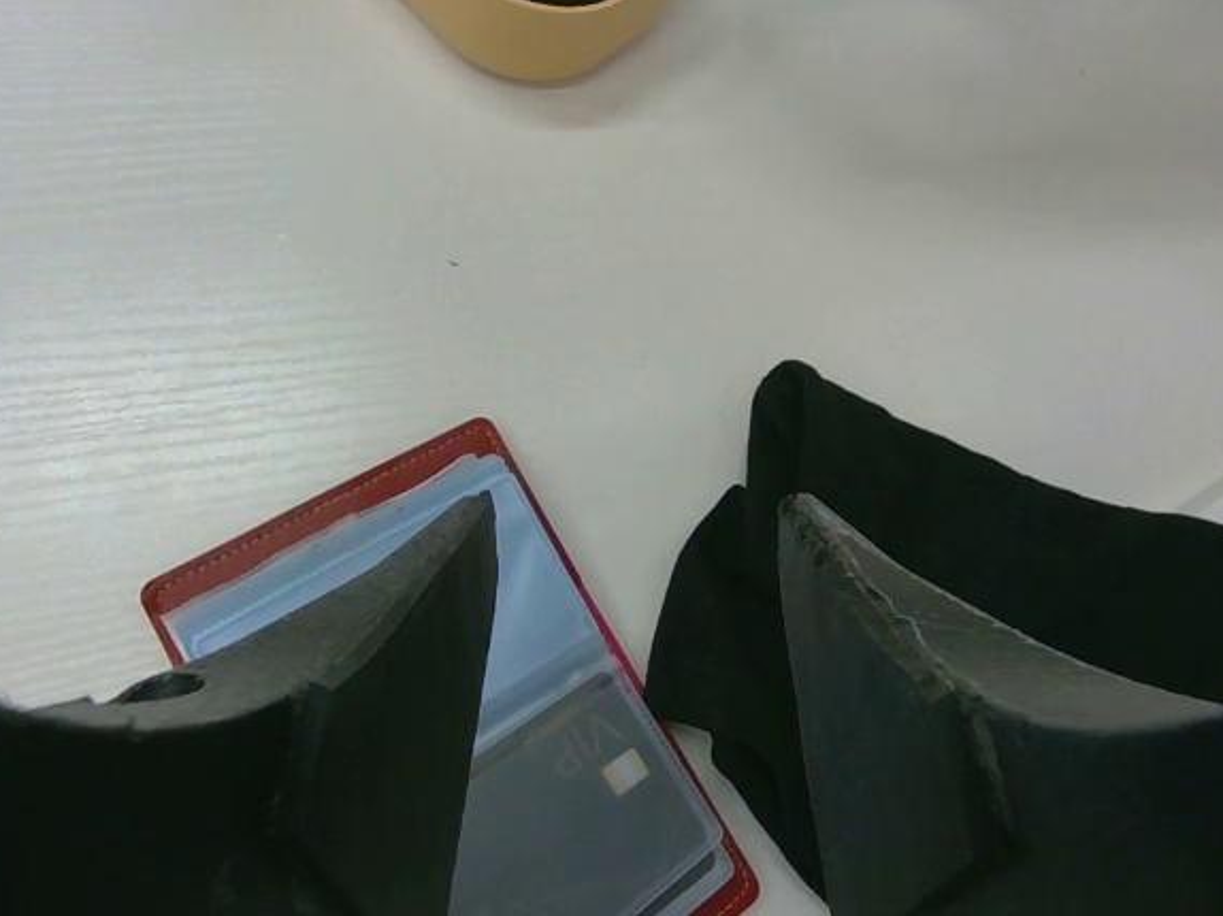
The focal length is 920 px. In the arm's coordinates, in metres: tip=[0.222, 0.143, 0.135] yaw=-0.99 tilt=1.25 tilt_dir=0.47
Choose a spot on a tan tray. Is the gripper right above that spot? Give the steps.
Tan tray: pixel (527, 41)
Going straight down, the gripper lands at: (498, 609)
Error right in the picture ≈ -0.007 m, ignoring height (the point only appears right of the landing spot because of the viewpoint)
Error up in the picture ≈ 0.176 m
Picture right, in the arm's axes = (cos(yaw), sin(yaw)) = (cos(-0.99), sin(-0.99)) = (0.549, -0.836)
Picture up, in the arm's axes = (-sin(yaw), cos(yaw)) = (0.836, 0.549)
Move = error right × picture right + error up × picture up = -0.007 × (0.549, -0.836) + 0.176 × (0.836, 0.549) = (0.143, 0.102) m
New position = tip + move = (0.222, 0.143) + (0.143, 0.102) = (0.365, 0.245) m
Distance to move = √(0.143² + 0.102²) = 0.176 m
Lined up (within 0.02 m)? 0.176 ≥ 0.02, so no
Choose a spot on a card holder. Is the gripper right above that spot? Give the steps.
Card holder: pixel (595, 840)
Going straight down, the gripper lands at: (498, 609)
Error right in the picture ≈ 0.026 m
Error up in the picture ≈ -0.060 m
Picture right, in the arm's axes = (cos(yaw), sin(yaw)) = (cos(-0.99), sin(-0.99)) = (0.549, -0.836)
Picture up, in the arm's axes = (-sin(yaw), cos(yaw)) = (0.836, 0.549)
Move = error right × picture right + error up × picture up = 0.026 × (0.549, -0.836) + (-0.060) × (0.836, 0.549) = (-0.036, -0.055) m
New position = tip + move = (0.222, 0.143) + (-0.036, -0.055) = (0.186, 0.088) m
Distance to move = √((-0.036)² + (-0.055)²) = 0.066 m
Lined up (within 0.02 m)? 0.066 ≥ 0.02, so no
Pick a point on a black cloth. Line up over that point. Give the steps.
Black cloth: pixel (1143, 591)
Going straight down, the gripper lands at: (498, 609)
Error right in the picture ≈ 0.200 m
Error up in the picture ≈ 0.010 m
Picture right, in the arm's axes = (cos(yaw), sin(yaw)) = (cos(-0.99), sin(-0.99)) = (0.549, -0.836)
Picture up, in the arm's axes = (-sin(yaw), cos(yaw)) = (0.836, 0.549)
Move = error right × picture right + error up × picture up = 0.200 × (0.549, -0.836) + 0.010 × (0.836, 0.549) = (0.118, -0.162) m
New position = tip + move = (0.222, 0.143) + (0.118, -0.162) = (0.340, -0.019) m
Distance to move = √(0.118² + (-0.162)²) = 0.200 m
Lined up to begin with (within 0.02 m)? 0.200 ≥ 0.02, so no
